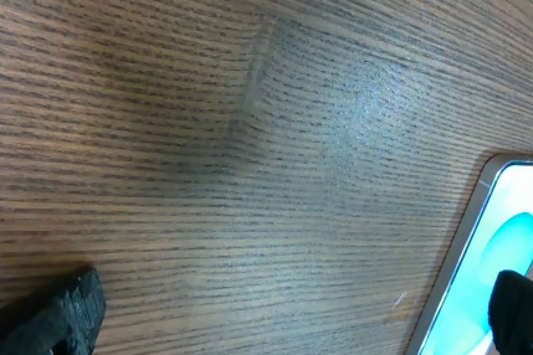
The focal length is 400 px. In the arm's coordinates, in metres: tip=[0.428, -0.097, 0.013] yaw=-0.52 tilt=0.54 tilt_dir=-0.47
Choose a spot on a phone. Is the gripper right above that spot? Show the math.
Phone: at (523, 183)
Where the gripper would land: (250, 227)
Error right in the picture ≈ 0.128 m
Error up in the picture ≈ -0.018 m, after correcting for the viewing angle (in raw pixels, the point is above the landing spot)
Picture right, in the arm's axes = (cos(yaw), sin(yaw)) = (cos(-0.52), sin(-0.52)) = (0.868, -0.497)
Picture up, in the arm's axes = (-sin(yaw), cos(yaw)) = (0.497, 0.868)
Move = error right × picture right + error up × picture up = 0.128 × (0.868, -0.497) + (-0.018) × (0.497, 0.868) = (0.102, -0.079) m
Target = tip + move = (0.428, -0.097) + (0.102, -0.079) = (0.530, -0.176) m
Length of the move = √(0.102² + (-0.079)²) = 0.129 m
Lined up (within 0.02 m)? 0.129 ≥ 0.02, so no
